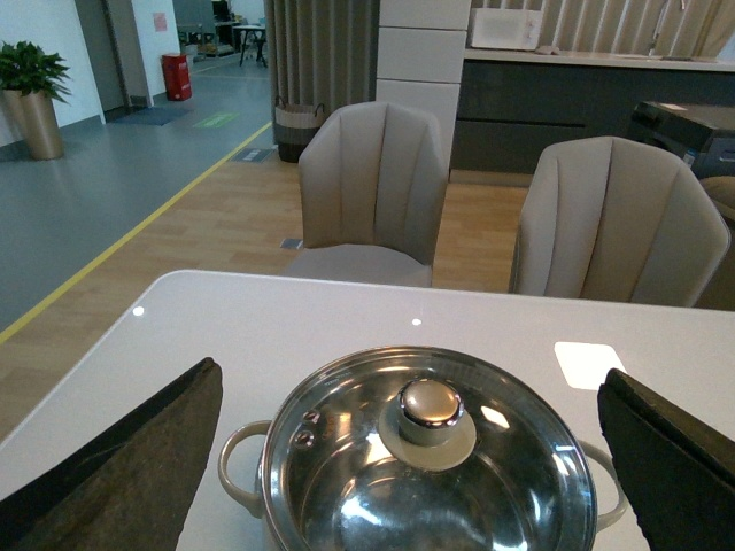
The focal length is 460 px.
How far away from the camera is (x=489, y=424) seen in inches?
15.86

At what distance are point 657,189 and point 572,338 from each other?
0.634 meters

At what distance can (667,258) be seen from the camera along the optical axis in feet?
3.716

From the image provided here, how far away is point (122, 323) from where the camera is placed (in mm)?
717

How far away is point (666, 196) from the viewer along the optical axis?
1114 millimetres

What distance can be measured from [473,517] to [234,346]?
42.6 centimetres

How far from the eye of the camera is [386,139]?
148.6 centimetres

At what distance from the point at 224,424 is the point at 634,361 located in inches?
23.44

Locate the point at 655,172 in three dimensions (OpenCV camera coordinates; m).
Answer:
(0.710, -0.270, 1.117)

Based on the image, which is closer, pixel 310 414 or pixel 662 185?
pixel 310 414

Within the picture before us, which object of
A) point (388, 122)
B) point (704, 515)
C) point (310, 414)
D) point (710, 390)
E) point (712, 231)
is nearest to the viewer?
point (704, 515)

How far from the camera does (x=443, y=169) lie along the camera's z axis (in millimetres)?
1390

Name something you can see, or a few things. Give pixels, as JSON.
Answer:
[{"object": "microwave", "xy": [505, 28]}]

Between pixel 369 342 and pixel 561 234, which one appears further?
pixel 561 234

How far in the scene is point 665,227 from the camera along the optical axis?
1126 millimetres

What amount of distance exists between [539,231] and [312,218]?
75.1cm

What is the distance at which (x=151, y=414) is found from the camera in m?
0.078

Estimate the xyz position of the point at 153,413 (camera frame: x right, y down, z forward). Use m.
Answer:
(-0.037, 0.023, 0.079)
